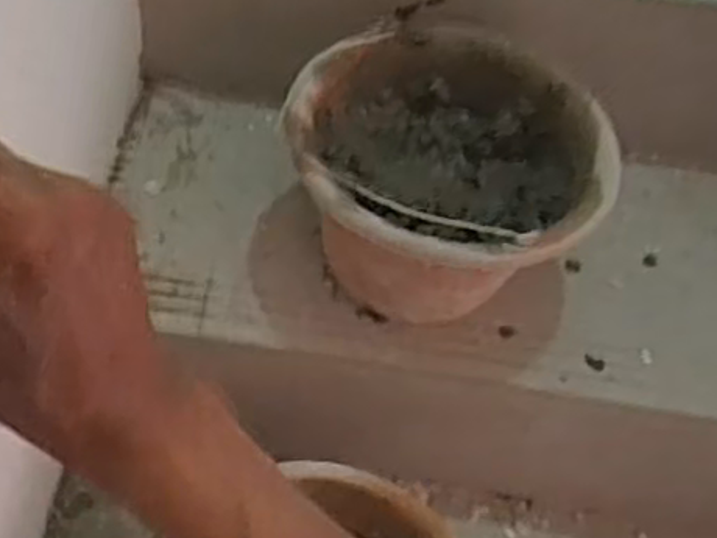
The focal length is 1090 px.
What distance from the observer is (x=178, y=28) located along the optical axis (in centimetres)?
101.6

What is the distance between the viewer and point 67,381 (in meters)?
0.34

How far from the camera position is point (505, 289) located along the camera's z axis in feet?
3.05

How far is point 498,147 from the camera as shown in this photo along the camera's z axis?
94.0 centimetres

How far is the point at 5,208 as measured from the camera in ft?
1.05

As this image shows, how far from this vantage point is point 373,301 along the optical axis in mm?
914

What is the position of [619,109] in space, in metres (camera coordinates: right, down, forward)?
(0.267, -0.164, 1.197)

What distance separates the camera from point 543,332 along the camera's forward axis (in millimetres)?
951

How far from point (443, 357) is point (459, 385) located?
3.3 centimetres

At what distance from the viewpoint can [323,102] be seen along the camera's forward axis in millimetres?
926

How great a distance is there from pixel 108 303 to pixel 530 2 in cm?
69.3

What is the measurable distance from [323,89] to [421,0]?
13.2 centimetres

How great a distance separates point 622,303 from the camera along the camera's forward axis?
39.90 inches

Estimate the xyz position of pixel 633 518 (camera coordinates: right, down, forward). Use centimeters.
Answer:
(25.3, 23.4, 105.4)

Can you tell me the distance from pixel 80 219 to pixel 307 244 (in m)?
0.62

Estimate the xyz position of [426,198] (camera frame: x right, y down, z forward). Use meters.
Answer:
(0.054, -0.057, 0.921)
